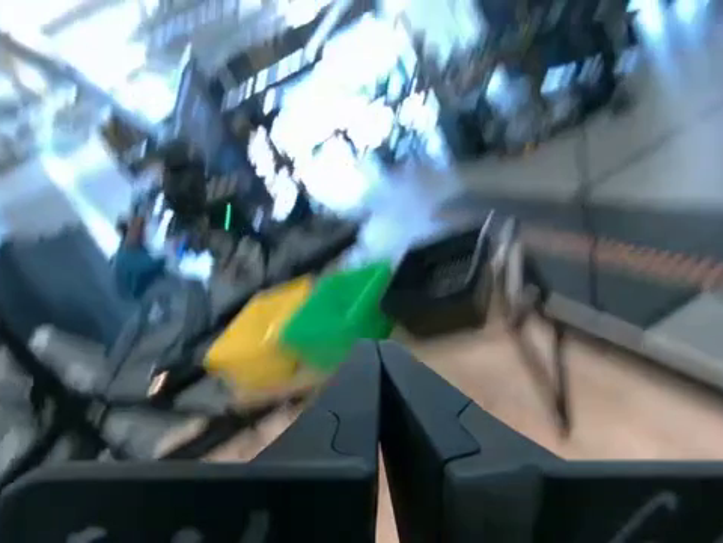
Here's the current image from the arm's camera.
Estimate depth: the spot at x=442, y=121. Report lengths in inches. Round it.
166 in
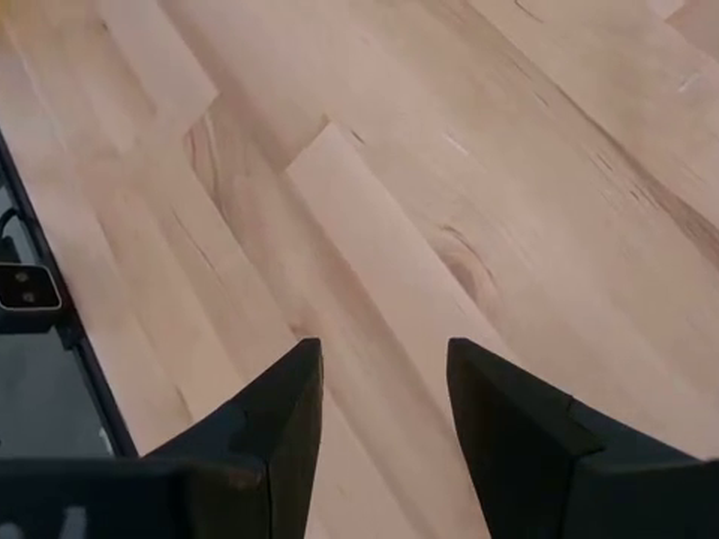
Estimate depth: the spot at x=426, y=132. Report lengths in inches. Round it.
10 in
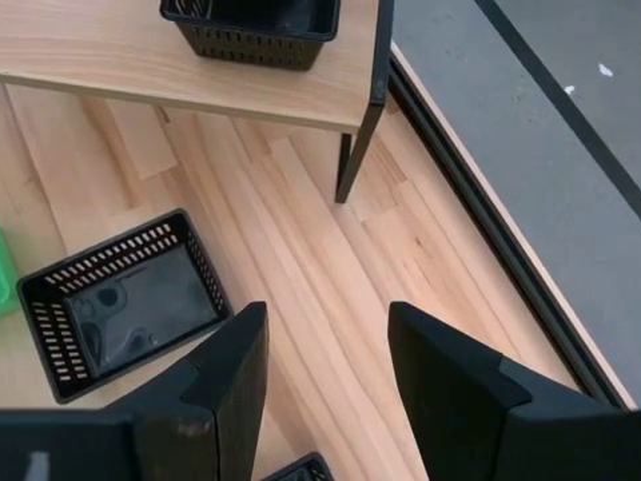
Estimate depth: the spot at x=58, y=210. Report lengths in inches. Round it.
17 in
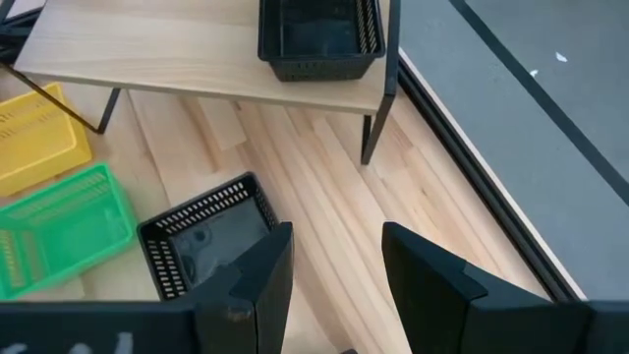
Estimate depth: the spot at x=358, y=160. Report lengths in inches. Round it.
18 in
